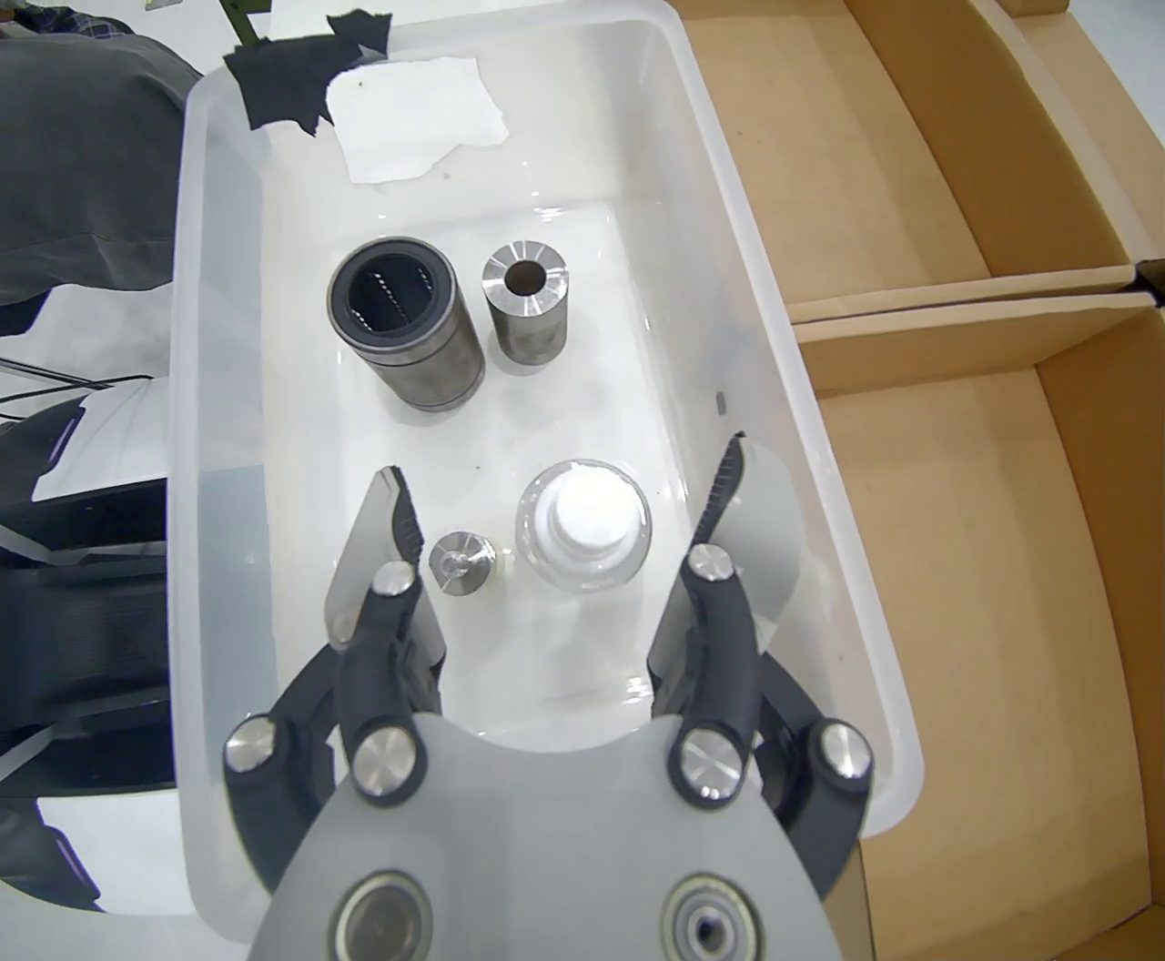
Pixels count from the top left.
Prompt: For this image, determine the depth of the steel bushing located at (x=527, y=304). Give it in cm.
Response: 18.7 cm

Prompt: Please, the length of the steel bushing located at (x=527, y=304) (cm)?
Response: 6.0 cm

Prompt: Quick one: is the steel bushing located at (x=527, y=304) under 6.7 cm wide? (Y/N)
Response: Y

Prompt: Please report the distance between the lens and the dark cylindrical bearing located at (x=405, y=331). Give it in cm.
Response: 16.4 cm

